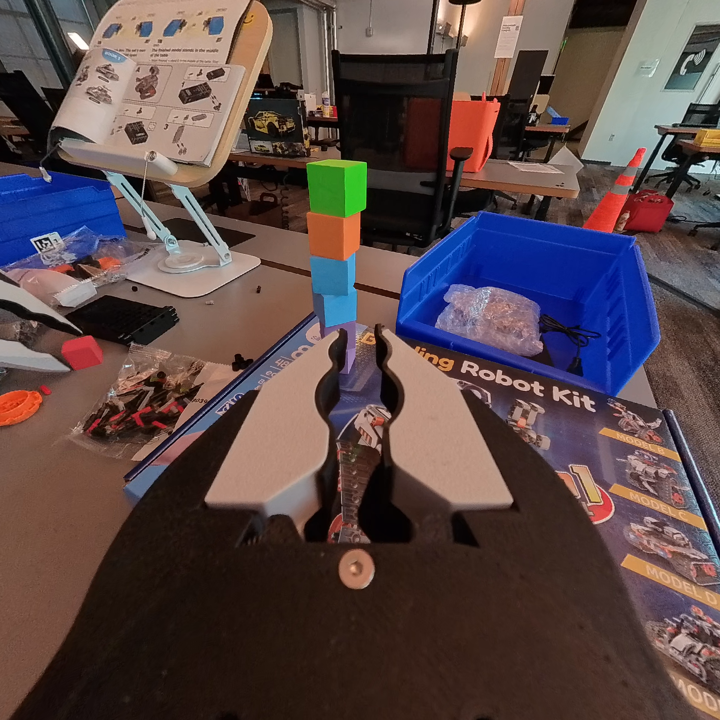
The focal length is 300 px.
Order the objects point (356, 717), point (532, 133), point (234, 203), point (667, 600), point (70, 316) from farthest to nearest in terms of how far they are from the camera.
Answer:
point (532, 133) > point (234, 203) > point (70, 316) > point (667, 600) > point (356, 717)

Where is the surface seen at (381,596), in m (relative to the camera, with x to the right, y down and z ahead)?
(0.003, 0.036, 0.046)

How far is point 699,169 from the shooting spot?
4.799 m

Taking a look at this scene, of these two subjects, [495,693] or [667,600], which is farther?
[667,600]

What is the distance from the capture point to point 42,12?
0.783 m

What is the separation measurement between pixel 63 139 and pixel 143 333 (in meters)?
0.314

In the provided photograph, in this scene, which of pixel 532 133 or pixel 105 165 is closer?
pixel 105 165

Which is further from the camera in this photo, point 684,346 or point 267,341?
point 684,346

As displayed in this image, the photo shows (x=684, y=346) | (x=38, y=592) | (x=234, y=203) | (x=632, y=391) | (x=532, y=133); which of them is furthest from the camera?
(x=532, y=133)

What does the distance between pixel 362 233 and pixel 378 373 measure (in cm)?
143.4

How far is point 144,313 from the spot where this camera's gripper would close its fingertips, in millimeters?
357

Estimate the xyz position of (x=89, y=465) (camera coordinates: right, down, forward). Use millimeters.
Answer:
(-223, 87, 249)

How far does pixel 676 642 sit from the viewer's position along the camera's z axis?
0.429 ft

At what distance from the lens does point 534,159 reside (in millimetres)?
4333

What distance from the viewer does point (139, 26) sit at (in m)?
0.421

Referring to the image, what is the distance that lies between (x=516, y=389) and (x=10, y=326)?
53.7 cm

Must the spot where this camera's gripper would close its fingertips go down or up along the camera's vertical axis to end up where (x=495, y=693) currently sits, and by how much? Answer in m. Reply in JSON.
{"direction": "down", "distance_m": 0.057}

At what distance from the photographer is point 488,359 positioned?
0.295 meters

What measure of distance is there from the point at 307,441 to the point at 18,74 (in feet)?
9.826

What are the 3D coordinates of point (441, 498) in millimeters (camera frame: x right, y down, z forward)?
(17, 29, 64)

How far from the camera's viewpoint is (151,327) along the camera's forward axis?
0.371 meters

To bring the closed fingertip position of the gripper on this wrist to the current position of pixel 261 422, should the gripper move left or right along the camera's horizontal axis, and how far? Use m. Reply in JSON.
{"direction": "left", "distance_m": 0.027}

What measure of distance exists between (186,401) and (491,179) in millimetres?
1613

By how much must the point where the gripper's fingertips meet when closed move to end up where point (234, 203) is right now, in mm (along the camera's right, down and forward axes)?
(-1064, -1313, 2409)

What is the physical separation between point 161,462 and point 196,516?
16.3 centimetres

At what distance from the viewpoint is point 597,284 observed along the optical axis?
44.9 cm

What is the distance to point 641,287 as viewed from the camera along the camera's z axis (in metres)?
0.298
